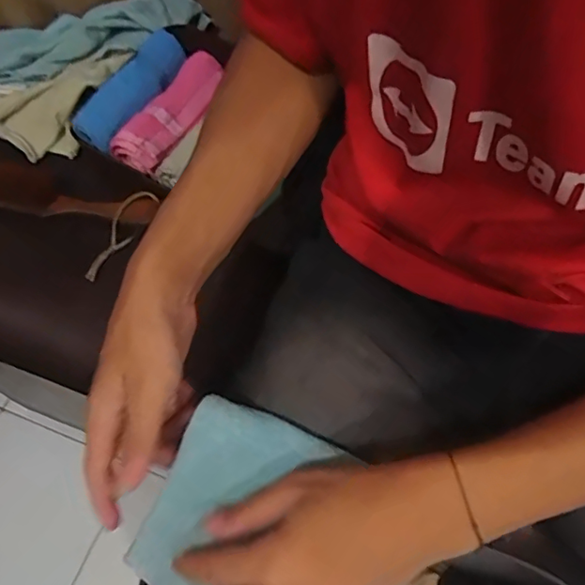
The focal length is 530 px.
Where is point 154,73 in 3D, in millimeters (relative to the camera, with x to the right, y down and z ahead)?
(-139, -219, 550)

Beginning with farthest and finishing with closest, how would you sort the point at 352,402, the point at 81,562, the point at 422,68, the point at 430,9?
the point at 81,562, the point at 352,402, the point at 422,68, the point at 430,9

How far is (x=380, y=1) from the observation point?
0.863ft

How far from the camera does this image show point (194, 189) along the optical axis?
343mm

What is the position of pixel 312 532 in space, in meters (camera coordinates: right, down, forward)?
(0.010, 0.120, 0.259)

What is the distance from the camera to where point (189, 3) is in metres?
0.599

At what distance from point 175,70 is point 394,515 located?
0.480 m

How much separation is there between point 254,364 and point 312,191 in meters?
0.202

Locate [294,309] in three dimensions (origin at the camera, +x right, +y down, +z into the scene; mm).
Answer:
(1, 13, 391)

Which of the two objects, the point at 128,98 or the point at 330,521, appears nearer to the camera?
the point at 330,521

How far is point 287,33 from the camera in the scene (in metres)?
0.354

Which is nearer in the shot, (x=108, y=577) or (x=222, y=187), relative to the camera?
(x=222, y=187)

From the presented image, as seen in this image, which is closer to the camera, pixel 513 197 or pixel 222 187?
pixel 513 197

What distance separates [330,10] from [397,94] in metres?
0.057

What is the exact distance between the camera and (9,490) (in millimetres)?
879

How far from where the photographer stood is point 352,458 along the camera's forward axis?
31.9 cm

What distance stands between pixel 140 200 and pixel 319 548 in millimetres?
370

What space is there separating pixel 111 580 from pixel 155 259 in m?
0.799

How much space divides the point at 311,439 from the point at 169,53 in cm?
42.9

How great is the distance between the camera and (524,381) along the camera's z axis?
342mm

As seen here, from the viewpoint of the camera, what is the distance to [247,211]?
0.368 metres

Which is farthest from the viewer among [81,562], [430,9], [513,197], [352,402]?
[81,562]

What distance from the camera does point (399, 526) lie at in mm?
252
